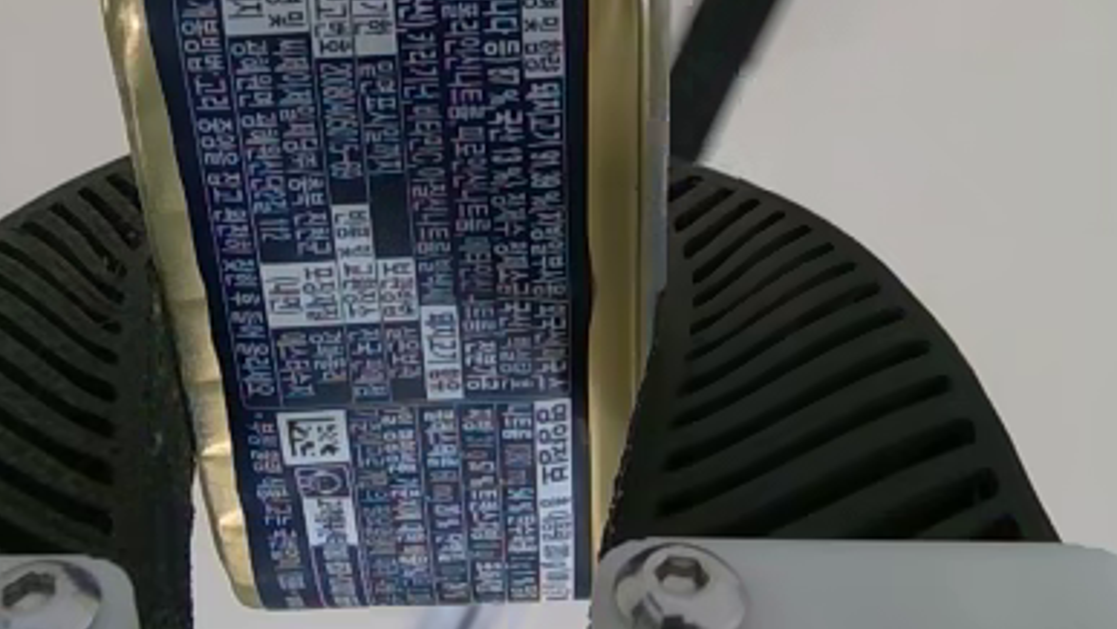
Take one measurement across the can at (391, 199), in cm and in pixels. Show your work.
Actual span ≈ 4.5 cm
Endpoints: (147, 222), (665, 175)
Span in the image = sqrt((665 - 147)^2 + (222 - 175)^2) = 520 px
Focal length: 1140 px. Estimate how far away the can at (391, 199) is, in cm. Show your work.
Depth = focal length * actual span / span in the image = 1140 * 4.5 / 520 = 9.9 cm
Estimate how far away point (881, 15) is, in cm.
26.5
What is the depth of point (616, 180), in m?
0.097
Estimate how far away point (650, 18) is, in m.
0.093
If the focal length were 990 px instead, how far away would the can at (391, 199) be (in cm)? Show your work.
Depth = focal length * actual span / span in the image = 990 * 4.5 / 520 = 8.6 cm
